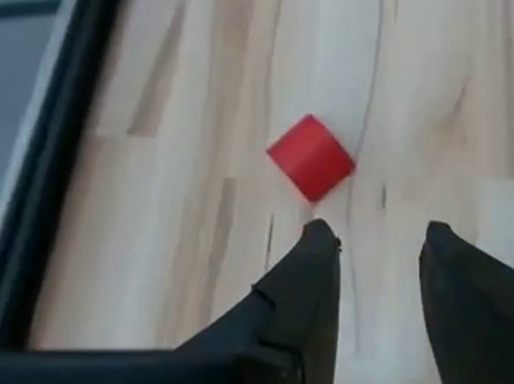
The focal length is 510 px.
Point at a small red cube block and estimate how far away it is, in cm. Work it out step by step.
Position in the image: (309, 155)
Edge pixels: (289, 131), (335, 185)
Size in the image = √((335 − 289)² + (185 − 131)²) = 71 px
True size ≈ 3.4 cm
Depth = focal length × true size ÷ size in the image = 510 × 3.4 ÷ 71 = 24.4 cm
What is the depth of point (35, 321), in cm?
25.4
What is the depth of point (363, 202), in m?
0.24
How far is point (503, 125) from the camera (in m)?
0.24
